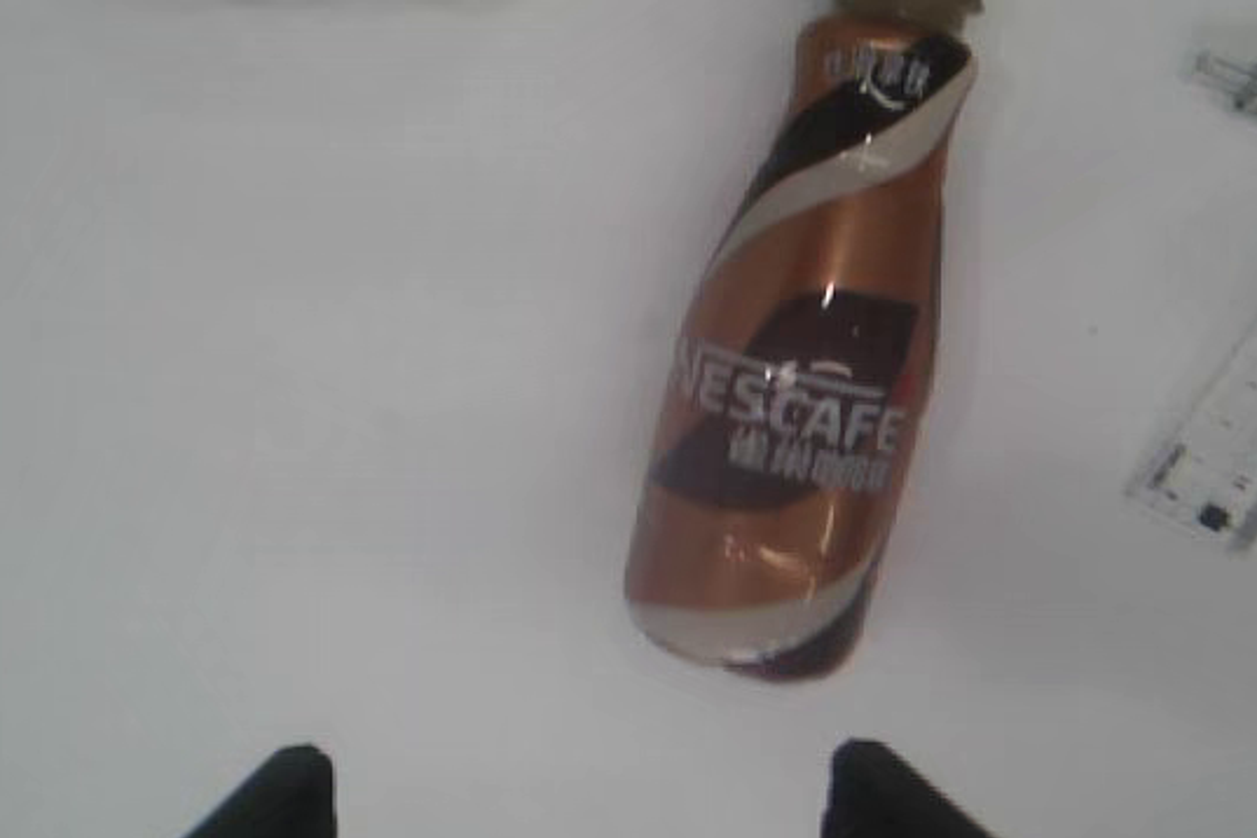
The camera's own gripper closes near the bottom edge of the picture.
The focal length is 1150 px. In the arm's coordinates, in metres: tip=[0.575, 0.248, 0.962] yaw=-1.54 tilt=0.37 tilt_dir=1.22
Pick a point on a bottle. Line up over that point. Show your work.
Bottle: at (801, 373)
Where the gripper would land: (789, 536)
Gap right in the image: about 0.000 m
Gap up in the image: about 0.034 m
Image right, in the arm's axes = (cos(yaw), sin(yaw)) = (cos(-1.54), sin(-1.54)) = (0.031, -1.000)
Image up, in the arm's axes = (-sin(yaw), cos(yaw)) = (1.000, 0.031)
Move = gap right * image right + gap up * image up = 0.000 * (0.031, -1.000) + 0.034 * (1.000, 0.031) = (0.034, 0.001) m
Goal = tip + move = (0.575, 0.248) + (0.034, 0.001) = (0.609, 0.249) m
Distance to move = sqrt(0.034^2 + 0.001^2) = 0.034 m
Already lined up (within 0.02 m)? 0.034 >= 0.02, so no
